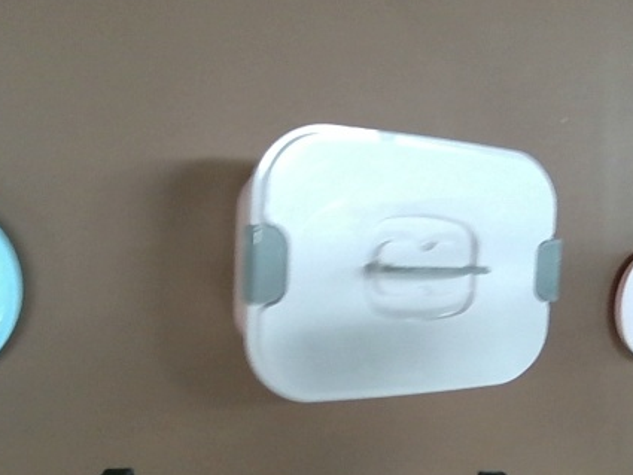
The point at [230, 158] has a depth from the camera of 24 in.
The point at [453, 258] has a depth from the camera of 22 in.
The distance between the lens and the point at [480, 445] is 30 in.
